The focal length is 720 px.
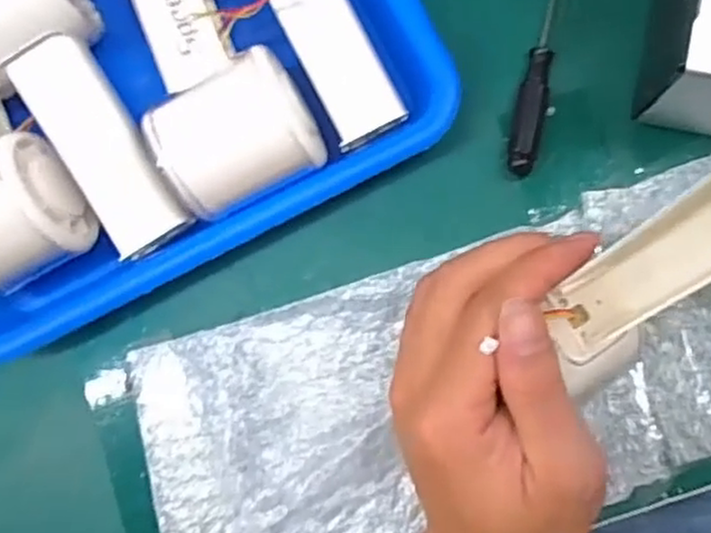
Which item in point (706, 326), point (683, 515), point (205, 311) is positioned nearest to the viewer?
point (706, 326)

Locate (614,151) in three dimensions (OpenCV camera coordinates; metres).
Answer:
(0.121, -0.054, 0.321)

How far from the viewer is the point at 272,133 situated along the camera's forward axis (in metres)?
0.307

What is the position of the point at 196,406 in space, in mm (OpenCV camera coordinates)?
(-71, 62, 339)

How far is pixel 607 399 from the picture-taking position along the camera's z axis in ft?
1.032

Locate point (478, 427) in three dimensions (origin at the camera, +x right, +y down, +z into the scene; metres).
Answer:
(0.041, 0.053, 0.241)

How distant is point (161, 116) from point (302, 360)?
124 millimetres

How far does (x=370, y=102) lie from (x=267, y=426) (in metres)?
0.152

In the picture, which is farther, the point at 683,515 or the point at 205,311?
the point at 683,515

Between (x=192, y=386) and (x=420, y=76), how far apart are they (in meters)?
0.174

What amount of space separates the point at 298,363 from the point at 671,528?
0.883 feet

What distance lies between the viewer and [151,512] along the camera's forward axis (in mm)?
342

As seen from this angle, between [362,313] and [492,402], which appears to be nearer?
[492,402]

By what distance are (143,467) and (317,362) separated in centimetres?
9.1

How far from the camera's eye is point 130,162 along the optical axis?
0.316 m

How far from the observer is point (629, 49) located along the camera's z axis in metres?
0.322

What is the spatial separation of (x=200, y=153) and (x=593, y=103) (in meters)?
0.180

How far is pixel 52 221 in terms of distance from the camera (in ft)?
0.997

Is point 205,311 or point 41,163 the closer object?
point 41,163

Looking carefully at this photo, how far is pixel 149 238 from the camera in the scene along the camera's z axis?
320 mm

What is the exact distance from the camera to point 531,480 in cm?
24.0

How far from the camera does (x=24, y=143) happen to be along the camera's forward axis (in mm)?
315

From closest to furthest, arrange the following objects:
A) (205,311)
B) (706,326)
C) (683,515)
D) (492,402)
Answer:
(492,402) → (706,326) → (205,311) → (683,515)
